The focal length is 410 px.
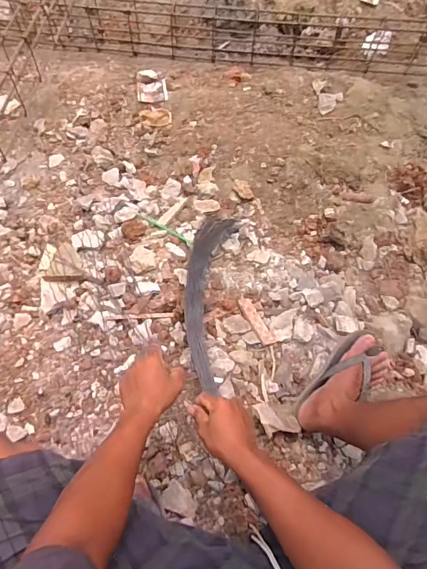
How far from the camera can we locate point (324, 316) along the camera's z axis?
41.57 inches

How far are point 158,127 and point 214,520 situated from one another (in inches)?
46.30

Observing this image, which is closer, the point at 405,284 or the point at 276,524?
the point at 276,524

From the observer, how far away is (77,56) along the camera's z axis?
1706 mm

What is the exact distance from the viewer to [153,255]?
44.28 inches

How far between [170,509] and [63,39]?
179.3 cm

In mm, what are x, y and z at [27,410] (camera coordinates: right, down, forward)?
(-418, 282, 923)

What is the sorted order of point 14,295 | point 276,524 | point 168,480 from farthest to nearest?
point 14,295 → point 168,480 → point 276,524

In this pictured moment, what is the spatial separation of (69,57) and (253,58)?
0.756 metres

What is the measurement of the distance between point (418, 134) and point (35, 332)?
133.5 centimetres

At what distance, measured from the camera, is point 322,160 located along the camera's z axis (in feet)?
4.181

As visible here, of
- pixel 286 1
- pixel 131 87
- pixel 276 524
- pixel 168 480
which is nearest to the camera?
pixel 276 524

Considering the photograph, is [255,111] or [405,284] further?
[255,111]

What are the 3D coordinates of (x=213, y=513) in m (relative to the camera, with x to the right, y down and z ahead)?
(-0.001, 0.439, 0.787)

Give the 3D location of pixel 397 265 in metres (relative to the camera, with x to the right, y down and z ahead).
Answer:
(0.514, -0.054, 1.150)

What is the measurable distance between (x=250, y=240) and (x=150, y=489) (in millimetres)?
694

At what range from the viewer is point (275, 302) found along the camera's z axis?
3.536ft

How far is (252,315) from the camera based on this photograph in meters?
1.037

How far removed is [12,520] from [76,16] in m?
1.863

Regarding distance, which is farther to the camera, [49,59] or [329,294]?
[49,59]

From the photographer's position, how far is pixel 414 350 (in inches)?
40.24

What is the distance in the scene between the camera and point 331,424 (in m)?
0.784

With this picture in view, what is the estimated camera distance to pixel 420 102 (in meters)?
1.435
